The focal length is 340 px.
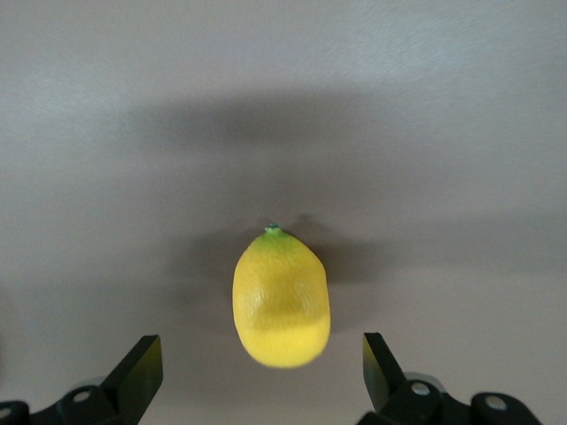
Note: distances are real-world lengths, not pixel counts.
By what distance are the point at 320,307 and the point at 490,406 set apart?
11.5 centimetres

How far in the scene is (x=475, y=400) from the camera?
9.8cm

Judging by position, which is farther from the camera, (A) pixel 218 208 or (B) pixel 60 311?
(B) pixel 60 311

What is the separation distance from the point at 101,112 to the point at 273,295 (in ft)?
0.546

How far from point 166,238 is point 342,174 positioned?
0.136 m

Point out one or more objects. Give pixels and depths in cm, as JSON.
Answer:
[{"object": "lemon", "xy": [281, 299], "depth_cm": 19.4}]

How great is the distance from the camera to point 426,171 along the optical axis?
0.209 metres

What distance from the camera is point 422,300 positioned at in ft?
0.781

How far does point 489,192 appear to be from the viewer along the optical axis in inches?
8.17

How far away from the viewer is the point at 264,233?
0.238 m

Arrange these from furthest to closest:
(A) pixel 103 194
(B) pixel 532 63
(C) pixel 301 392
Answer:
1. (C) pixel 301 392
2. (A) pixel 103 194
3. (B) pixel 532 63

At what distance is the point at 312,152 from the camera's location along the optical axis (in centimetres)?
21.6

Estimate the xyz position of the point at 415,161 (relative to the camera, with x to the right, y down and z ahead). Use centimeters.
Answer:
(7.9, -3.2, 20.8)

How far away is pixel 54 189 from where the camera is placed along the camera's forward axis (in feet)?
0.833

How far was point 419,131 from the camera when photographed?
0.663 feet

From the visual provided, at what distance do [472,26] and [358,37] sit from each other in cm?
6.0

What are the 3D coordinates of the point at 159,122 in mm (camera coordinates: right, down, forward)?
(-83, -60, 224)
